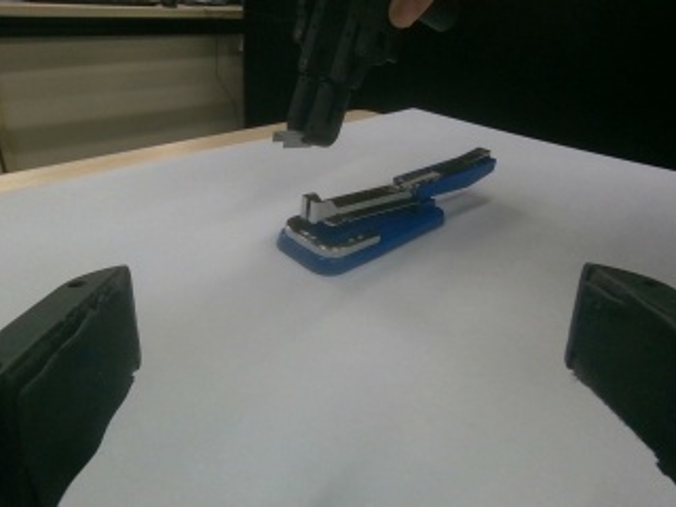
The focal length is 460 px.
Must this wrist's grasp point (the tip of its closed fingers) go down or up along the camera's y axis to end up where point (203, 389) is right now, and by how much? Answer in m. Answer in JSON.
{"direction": "down", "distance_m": 0.053}

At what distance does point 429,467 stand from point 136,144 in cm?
163.8

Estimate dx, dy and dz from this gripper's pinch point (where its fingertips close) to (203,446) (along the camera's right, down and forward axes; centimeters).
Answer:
(-5.3, 6.8, 6.0)

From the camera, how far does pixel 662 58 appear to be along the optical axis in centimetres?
78.4

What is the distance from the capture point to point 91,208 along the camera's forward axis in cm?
33.4

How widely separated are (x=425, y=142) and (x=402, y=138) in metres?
0.03

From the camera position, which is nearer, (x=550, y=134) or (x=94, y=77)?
(x=550, y=134)

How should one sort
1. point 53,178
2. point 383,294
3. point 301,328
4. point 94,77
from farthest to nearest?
1. point 94,77
2. point 53,178
3. point 383,294
4. point 301,328

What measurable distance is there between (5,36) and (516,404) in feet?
5.02

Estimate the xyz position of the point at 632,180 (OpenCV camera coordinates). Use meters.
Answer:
(0.319, -0.079, 0.521)

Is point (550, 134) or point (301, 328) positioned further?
point (550, 134)

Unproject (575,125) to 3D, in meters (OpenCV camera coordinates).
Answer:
(0.444, -0.240, 0.891)

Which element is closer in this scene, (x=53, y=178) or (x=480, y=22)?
(x=53, y=178)

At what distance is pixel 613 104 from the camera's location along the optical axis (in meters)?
0.84

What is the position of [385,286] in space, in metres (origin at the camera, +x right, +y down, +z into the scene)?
(0.028, 0.020, 0.283)

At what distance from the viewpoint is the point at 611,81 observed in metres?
0.84

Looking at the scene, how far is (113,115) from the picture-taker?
1465 mm

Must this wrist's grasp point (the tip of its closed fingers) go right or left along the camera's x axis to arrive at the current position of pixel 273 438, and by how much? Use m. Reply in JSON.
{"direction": "left", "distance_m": 0.027}

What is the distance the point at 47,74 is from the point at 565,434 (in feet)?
5.15

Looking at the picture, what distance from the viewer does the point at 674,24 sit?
0.76 m

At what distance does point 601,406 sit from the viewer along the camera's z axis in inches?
8.50

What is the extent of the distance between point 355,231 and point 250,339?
11.1 centimetres

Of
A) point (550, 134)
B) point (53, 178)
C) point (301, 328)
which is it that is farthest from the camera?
point (550, 134)

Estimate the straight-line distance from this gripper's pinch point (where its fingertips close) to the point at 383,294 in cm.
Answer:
16.4

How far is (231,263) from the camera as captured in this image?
28.9cm

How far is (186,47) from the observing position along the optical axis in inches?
60.56

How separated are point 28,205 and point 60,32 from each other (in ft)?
4.03
